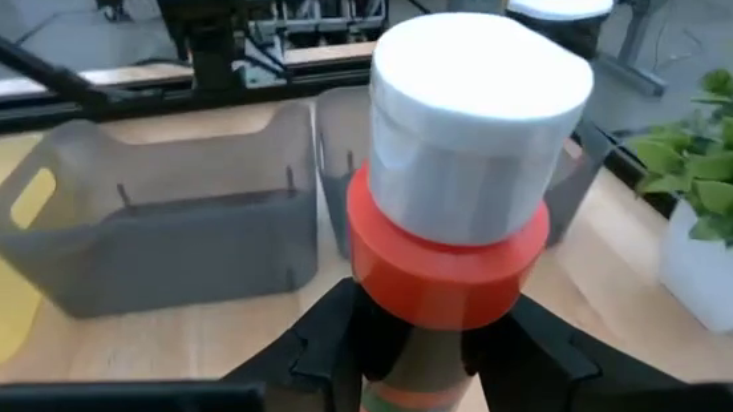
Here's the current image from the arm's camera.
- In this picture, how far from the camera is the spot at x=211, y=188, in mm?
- Roughly 378 mm.
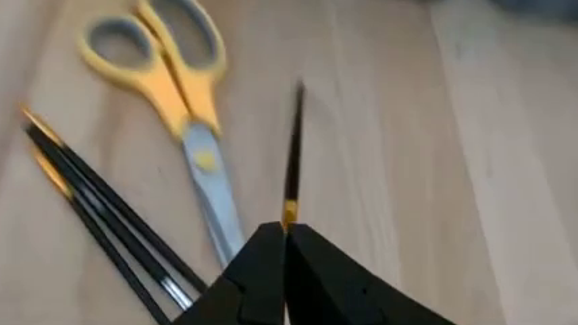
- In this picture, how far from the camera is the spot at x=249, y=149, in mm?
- Roughly 224 mm.
